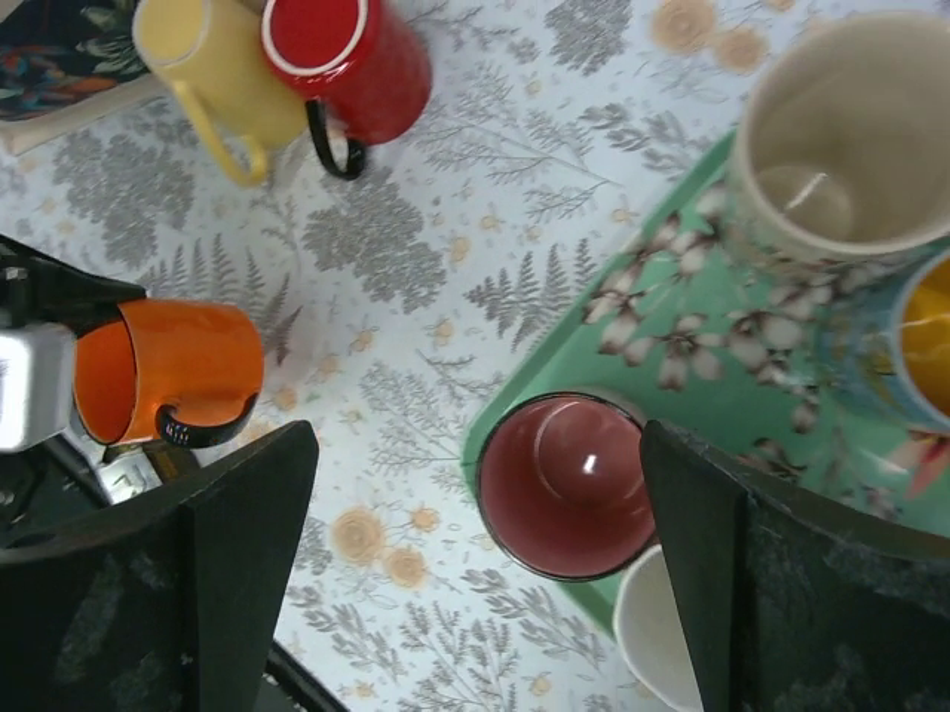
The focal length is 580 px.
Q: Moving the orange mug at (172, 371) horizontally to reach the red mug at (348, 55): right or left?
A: right
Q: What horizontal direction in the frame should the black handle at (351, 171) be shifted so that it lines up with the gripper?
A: right
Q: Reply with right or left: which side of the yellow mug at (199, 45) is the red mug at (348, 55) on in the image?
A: right
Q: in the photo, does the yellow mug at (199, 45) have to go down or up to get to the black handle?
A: down
